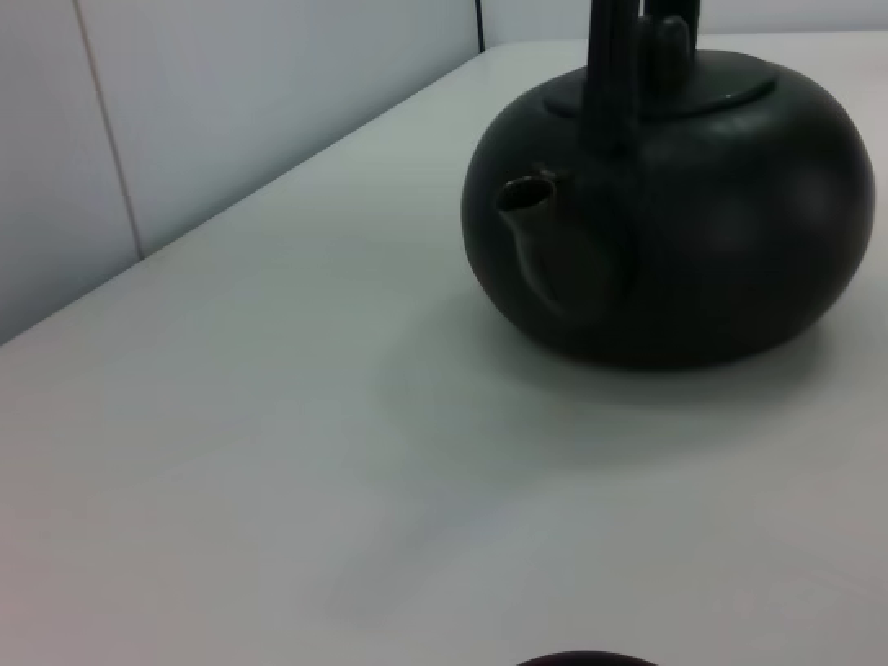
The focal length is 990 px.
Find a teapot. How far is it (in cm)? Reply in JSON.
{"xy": [692, 232], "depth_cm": 29.5}
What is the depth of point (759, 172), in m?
0.297
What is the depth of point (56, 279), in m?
0.482
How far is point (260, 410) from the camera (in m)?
0.357
